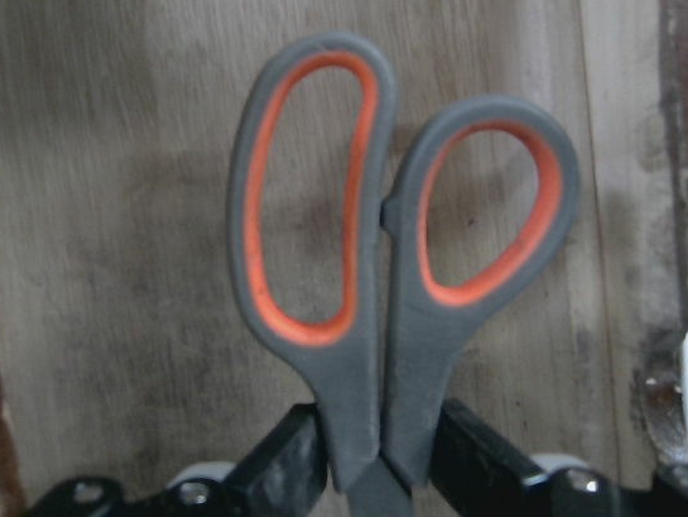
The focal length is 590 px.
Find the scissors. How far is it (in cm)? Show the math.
Position in the image: (380, 446)
Edge pixels: (229, 190), (476, 328)
Span in the image = sqrt((476 - 229)^2 + (328 - 190)^2) = 283 px
Real span: about 6.4 cm
Distance = focal length * real span / span in the image = 590 * 6.4 / 283 = 13.3 cm
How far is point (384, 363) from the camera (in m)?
0.136
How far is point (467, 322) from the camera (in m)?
0.132
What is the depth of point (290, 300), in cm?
17.7
